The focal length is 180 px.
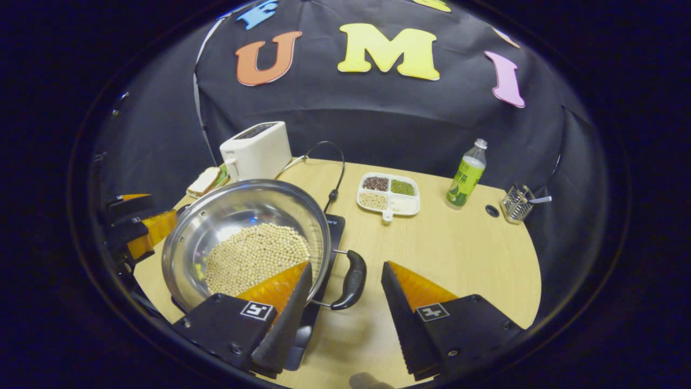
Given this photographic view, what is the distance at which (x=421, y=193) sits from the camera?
0.468 m

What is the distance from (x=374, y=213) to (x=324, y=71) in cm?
55.7

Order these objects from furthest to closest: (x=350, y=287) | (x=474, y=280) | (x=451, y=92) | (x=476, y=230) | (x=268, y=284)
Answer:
(x=451, y=92) → (x=476, y=230) → (x=474, y=280) → (x=350, y=287) → (x=268, y=284)

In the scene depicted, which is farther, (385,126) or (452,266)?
(385,126)

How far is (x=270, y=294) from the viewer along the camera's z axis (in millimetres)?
87

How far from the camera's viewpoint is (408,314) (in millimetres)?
70

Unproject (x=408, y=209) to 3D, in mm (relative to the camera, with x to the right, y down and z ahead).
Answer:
(152, 30, 401)

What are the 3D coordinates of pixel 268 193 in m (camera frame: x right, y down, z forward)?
(-0.133, -0.010, 0.272)

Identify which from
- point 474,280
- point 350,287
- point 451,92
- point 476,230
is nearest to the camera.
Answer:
point 350,287

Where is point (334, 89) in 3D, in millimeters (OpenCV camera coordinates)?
(-42, -430, 491)

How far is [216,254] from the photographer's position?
214mm

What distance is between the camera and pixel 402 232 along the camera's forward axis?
362 millimetres

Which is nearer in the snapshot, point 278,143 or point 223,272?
point 223,272

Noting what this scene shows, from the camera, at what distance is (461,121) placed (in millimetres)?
480

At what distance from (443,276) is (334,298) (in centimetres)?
21.1

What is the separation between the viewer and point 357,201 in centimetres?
43.3

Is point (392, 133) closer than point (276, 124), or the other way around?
point (276, 124)

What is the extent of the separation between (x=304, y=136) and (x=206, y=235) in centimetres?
54.3

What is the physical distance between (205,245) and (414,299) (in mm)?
314

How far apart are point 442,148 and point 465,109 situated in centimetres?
20.6

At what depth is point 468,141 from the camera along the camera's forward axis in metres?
0.524

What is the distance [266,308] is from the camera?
6.5 centimetres

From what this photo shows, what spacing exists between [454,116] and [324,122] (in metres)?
0.488
